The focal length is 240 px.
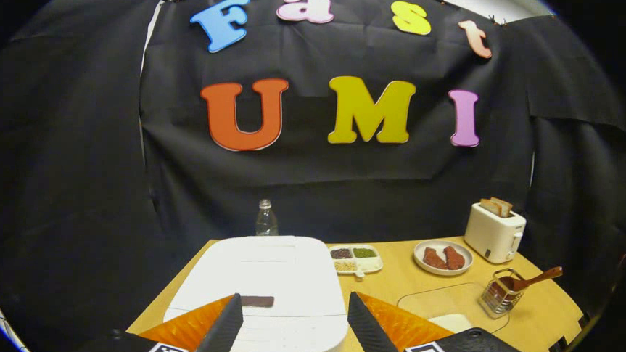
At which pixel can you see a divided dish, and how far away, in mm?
(356, 258), 597 mm

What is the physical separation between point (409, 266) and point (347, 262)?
0.596ft

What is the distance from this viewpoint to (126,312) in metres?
0.503

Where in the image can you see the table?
(392,274)

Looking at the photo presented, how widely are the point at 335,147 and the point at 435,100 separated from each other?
47.1 centimetres

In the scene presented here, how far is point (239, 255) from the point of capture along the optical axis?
0.331m

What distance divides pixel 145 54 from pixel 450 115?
128.7 centimetres

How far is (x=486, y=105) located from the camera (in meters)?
0.762

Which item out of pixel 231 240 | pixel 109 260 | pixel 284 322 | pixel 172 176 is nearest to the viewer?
pixel 284 322

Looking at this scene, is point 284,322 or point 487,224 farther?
point 487,224

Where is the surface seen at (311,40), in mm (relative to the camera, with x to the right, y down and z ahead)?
(1, -576, 724)

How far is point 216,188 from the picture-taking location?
0.800m

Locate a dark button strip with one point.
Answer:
(256, 301)

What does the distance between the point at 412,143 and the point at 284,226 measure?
614 millimetres

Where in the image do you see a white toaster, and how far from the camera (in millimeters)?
(495, 231), 497 millimeters

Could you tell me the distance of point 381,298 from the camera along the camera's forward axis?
0.438 metres

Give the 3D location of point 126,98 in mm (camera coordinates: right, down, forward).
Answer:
(-679, -355, 604)

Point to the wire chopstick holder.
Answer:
(498, 294)

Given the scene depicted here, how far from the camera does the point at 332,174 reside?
2.767 ft

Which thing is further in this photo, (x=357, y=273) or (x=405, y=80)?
(x=405, y=80)

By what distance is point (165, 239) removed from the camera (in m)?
0.798

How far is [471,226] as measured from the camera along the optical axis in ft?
2.060

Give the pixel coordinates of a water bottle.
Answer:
[267,218]
